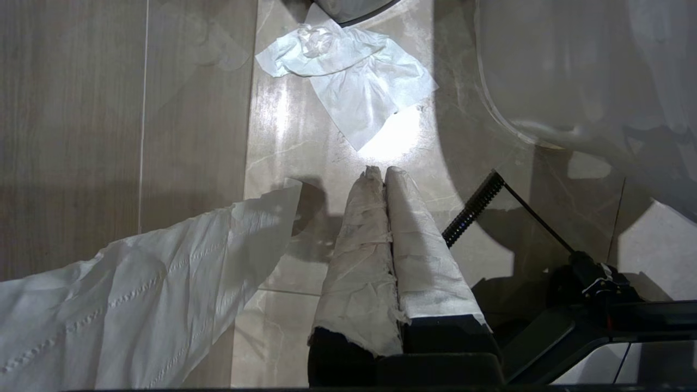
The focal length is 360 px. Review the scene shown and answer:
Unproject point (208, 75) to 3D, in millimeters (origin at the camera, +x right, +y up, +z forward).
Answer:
(-164, 147, 411)

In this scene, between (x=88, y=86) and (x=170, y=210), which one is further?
(x=170, y=210)

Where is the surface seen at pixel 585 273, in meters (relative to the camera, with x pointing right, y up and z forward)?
(0.290, -0.088, 0.432)

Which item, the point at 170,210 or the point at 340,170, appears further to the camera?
the point at 340,170

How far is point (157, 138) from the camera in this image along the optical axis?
323mm

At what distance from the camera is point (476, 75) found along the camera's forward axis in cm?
54.6

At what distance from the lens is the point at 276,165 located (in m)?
0.576

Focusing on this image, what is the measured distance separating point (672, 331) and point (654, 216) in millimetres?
306

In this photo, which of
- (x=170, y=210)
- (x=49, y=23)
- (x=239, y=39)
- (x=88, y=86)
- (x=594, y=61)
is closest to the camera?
(x=49, y=23)

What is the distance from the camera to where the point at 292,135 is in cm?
56.9

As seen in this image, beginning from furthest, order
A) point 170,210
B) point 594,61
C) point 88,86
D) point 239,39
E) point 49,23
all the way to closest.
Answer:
point 239,39, point 170,210, point 594,61, point 88,86, point 49,23

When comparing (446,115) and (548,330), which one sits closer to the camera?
(548,330)

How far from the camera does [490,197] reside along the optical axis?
22.22 inches

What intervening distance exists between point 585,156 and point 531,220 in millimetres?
129

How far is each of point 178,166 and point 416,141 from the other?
0.349 meters

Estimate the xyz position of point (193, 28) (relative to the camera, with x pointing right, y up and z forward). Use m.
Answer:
(-0.160, 0.178, 0.359)

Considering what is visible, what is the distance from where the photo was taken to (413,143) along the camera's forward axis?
562 mm

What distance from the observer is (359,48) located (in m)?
0.542

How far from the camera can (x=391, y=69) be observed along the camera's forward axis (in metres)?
0.546

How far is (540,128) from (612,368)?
297 millimetres

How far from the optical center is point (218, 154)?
47.0 centimetres

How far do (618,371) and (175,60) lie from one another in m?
0.518

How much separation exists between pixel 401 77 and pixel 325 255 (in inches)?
12.14
